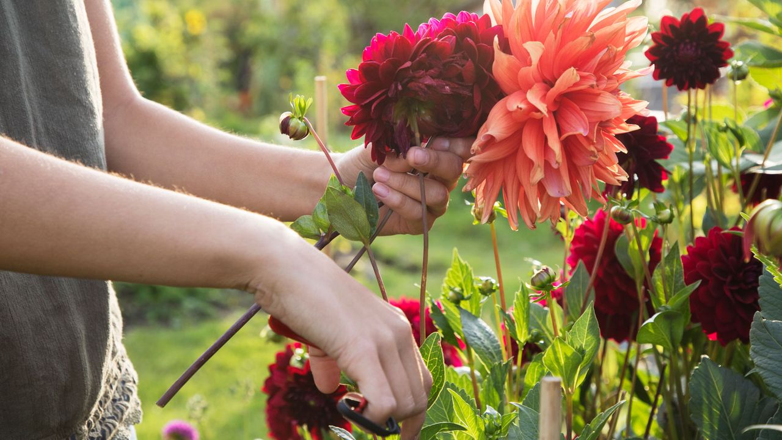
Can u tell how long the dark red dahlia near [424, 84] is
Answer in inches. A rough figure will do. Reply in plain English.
Estimated 6 in.
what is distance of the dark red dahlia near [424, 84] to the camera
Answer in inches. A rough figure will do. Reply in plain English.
32 in or so.
